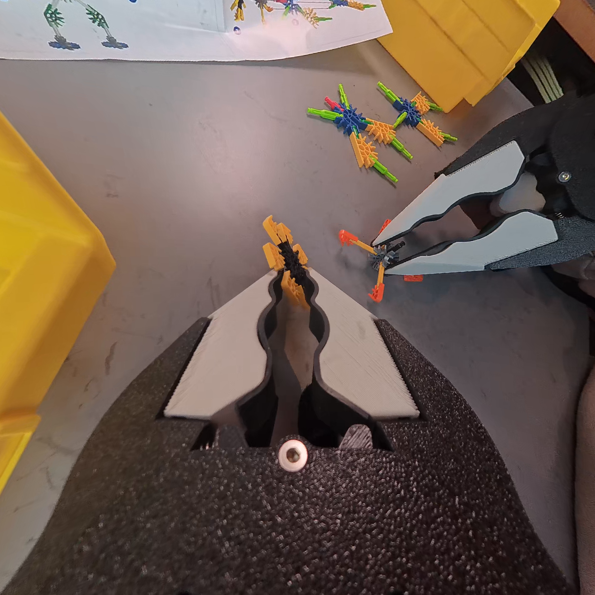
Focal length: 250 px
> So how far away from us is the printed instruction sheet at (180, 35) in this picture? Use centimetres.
20.3
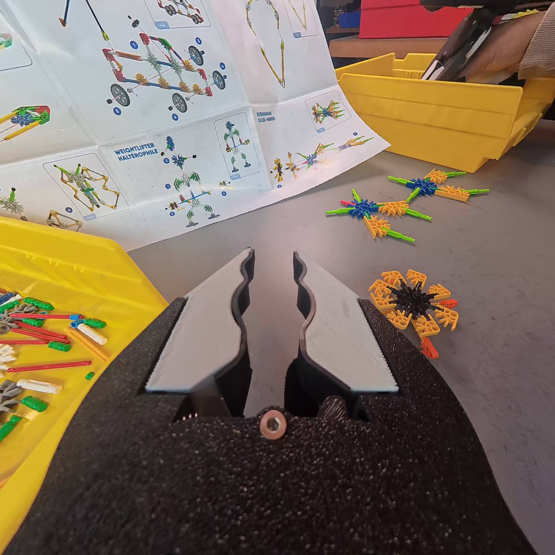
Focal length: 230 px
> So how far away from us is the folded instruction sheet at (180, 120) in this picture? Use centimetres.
27.5
